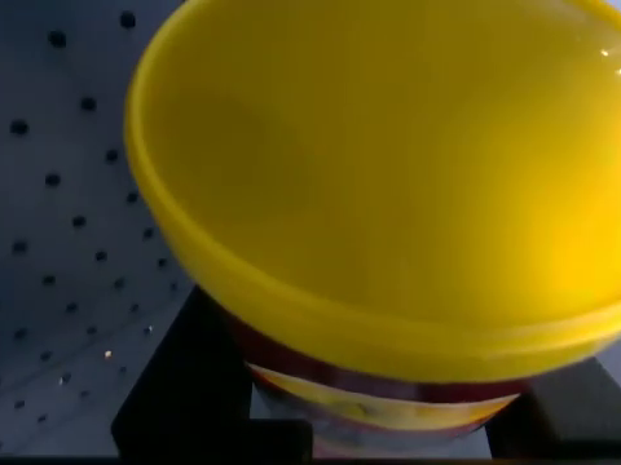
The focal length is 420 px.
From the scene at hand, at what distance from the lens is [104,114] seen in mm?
194

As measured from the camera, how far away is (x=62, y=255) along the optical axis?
0.217 m

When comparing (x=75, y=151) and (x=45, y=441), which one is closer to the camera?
(x=75, y=151)

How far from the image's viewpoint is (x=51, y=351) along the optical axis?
0.241 meters

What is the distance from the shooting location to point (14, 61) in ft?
0.546

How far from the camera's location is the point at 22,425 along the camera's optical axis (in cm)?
25.5

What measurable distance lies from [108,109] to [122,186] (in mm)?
40

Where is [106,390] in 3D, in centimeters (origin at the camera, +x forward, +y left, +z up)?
(27.9, 13.3, -10.4)

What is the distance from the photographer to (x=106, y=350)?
0.264 m

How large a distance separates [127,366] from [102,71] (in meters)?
0.186

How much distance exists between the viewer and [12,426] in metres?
0.251

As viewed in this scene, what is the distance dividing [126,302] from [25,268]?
0.060 m

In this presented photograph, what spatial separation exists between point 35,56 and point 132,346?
178 mm

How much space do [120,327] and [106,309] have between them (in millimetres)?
19

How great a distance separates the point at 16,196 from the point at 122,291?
3.15 inches

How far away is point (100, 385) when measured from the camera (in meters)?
0.275

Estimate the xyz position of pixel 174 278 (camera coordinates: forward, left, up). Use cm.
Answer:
(26.6, 8.4, -2.9)

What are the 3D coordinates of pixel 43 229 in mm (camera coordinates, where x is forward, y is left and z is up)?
(204, 126, 1)

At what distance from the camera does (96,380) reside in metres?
0.270
